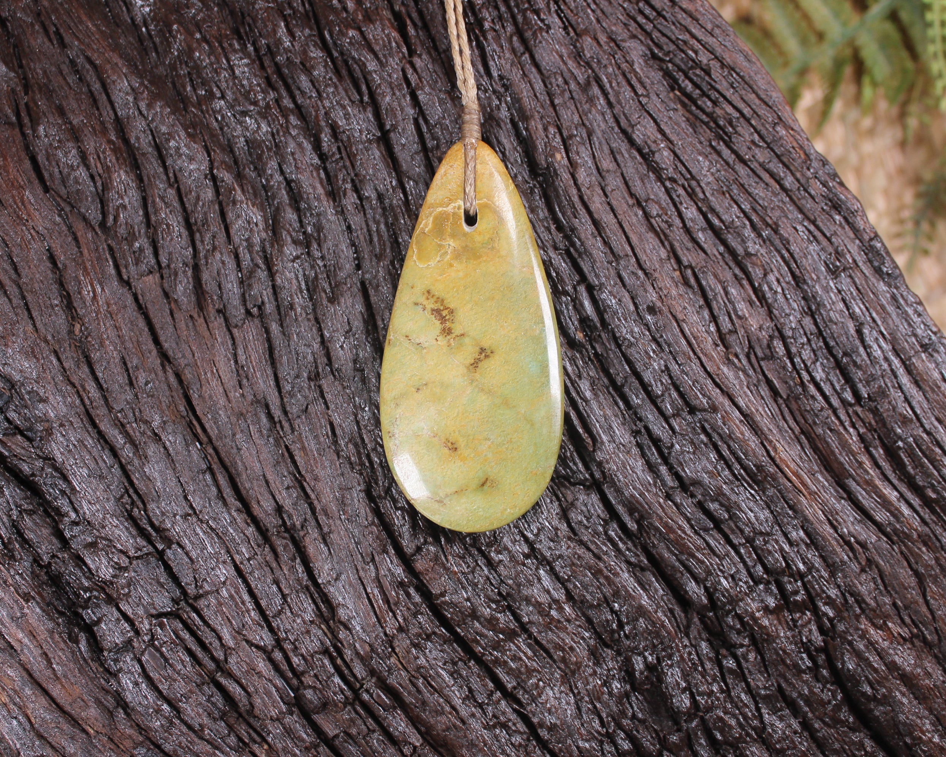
Question: At what distance from the camera does the stone pendant at pixel (472, 358) appear?
A) 21.6 cm
B) 65.3 cm
C) 12.4 cm
D) 37.6 cm
Answer: C)

Question: The stone pendant at pixel (472, 358) — how wide is it in reality?
A) 2.7 cm
B) 4.7 cm
C) 8.0 cm
Answer: A)

Question: How long is the stone pendant at pixel (472, 358), as best you can tell?
A) 6.0 cm
B) 1.4 cm
C) 2.9 cm
D) 0.7 cm
Answer: A)

